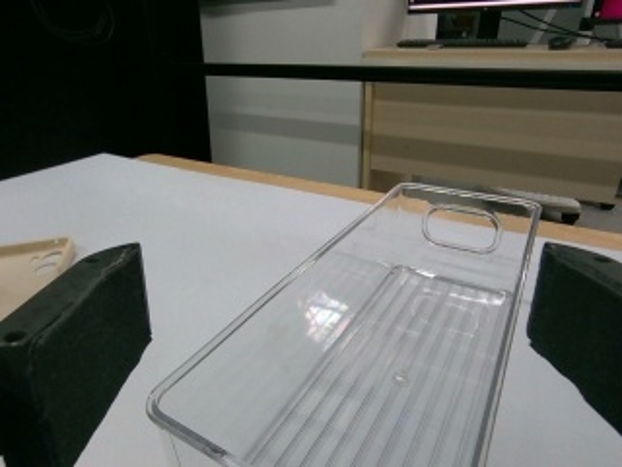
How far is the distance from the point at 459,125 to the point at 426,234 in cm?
122.7

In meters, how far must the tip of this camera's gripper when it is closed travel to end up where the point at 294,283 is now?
0.11

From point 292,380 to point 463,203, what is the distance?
17.2 centimetres

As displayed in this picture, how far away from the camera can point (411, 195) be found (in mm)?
315

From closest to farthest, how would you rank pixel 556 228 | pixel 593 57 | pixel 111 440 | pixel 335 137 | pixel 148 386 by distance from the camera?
pixel 111 440, pixel 148 386, pixel 556 228, pixel 593 57, pixel 335 137

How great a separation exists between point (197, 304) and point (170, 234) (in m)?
0.13

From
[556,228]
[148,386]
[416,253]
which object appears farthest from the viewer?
[556,228]

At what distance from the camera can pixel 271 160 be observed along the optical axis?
181.4 cm

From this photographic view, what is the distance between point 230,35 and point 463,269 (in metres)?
1.64

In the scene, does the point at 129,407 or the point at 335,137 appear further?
the point at 335,137

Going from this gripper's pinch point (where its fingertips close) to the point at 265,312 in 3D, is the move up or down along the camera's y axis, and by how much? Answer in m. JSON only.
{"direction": "down", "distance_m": 0.031}

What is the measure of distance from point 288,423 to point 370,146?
1470 mm

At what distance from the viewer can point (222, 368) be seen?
7.09 inches

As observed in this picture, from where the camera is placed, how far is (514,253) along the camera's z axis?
0.30 meters

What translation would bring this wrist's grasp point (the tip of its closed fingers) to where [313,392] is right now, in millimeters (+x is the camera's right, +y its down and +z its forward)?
(-4, 80, 116)

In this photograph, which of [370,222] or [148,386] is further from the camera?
[370,222]

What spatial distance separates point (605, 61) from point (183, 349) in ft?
4.26

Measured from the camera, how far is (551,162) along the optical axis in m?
1.30

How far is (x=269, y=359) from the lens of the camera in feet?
0.69

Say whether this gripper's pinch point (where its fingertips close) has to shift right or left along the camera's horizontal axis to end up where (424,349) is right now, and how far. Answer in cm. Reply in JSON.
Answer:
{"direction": "right", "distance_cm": 6.3}

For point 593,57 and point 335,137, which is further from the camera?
point 335,137

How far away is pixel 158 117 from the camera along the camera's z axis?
5.208ft

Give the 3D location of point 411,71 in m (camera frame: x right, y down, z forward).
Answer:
(0.257, -0.418, 1.090)

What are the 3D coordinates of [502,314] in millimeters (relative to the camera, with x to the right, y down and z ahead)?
(130, 55, 289)

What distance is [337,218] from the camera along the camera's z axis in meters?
0.45

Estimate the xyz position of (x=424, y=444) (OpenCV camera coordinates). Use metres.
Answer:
(0.053, 0.099, 0.198)

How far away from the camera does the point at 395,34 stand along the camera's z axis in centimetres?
164.6
